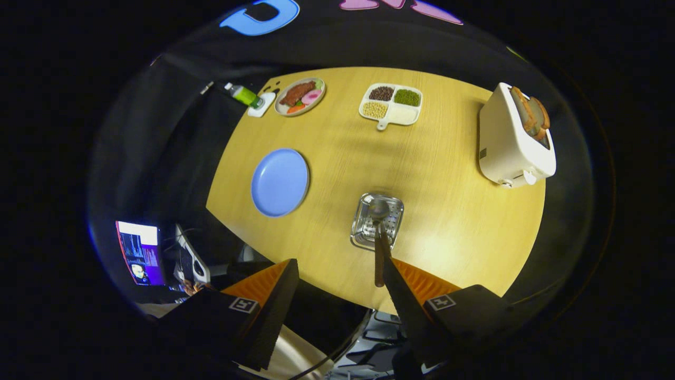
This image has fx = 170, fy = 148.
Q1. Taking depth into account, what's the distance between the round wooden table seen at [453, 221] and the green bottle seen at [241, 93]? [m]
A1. Estimated: 0.805 m.

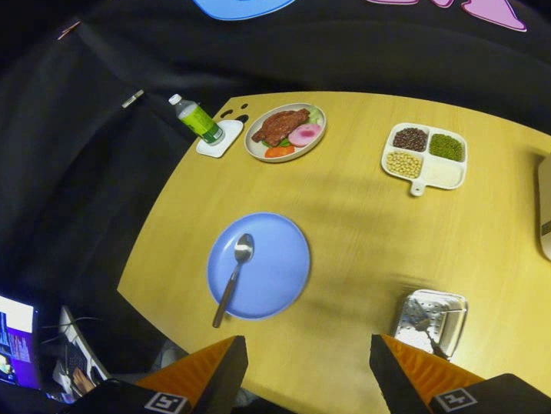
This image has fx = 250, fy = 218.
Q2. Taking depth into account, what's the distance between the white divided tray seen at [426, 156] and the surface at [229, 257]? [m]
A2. Estimated: 0.429 m.

